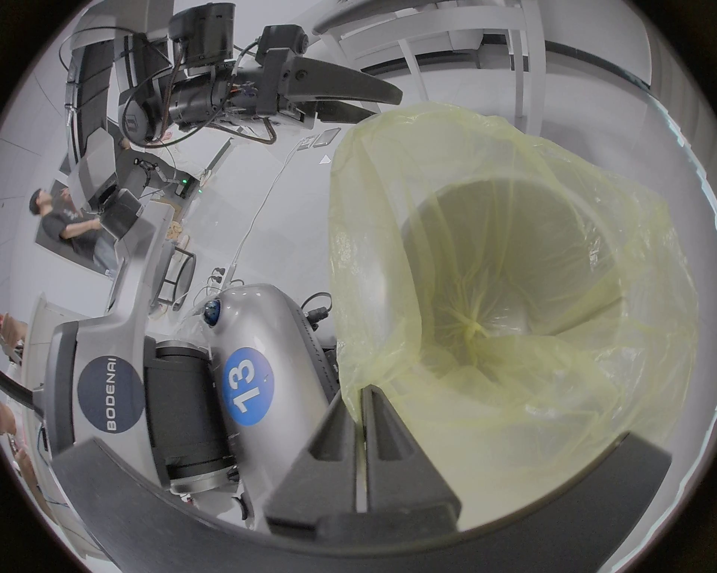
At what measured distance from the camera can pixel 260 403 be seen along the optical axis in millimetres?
188

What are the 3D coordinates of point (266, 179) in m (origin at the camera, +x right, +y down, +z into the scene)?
(-0.531, -0.627, 0.975)

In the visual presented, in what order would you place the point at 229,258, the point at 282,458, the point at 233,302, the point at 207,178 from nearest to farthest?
the point at 282,458, the point at 233,302, the point at 229,258, the point at 207,178

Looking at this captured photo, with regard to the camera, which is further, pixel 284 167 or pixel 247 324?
pixel 284 167

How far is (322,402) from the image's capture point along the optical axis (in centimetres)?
19.9

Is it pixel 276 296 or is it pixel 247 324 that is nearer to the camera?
pixel 247 324

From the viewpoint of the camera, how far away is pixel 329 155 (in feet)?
2.441

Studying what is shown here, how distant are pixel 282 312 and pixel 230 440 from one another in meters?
0.193

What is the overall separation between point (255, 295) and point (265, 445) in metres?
0.205

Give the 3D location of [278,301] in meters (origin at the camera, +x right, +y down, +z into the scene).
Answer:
(-0.118, 0.022, 0.273)

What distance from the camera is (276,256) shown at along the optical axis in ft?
2.197

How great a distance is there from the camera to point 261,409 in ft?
0.604

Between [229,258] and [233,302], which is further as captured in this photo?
[229,258]

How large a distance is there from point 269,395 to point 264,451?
6.9cm

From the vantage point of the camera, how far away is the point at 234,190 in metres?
1.221

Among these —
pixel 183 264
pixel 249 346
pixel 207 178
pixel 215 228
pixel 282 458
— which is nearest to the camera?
pixel 282 458

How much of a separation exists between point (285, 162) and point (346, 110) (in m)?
1.008

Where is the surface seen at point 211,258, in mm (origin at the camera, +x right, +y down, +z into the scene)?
(-885, -173, 995)

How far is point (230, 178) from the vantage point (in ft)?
4.730

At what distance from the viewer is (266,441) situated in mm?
168

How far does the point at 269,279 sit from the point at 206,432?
0.537 meters

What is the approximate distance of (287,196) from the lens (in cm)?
77.8

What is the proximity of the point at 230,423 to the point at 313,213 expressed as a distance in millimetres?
630
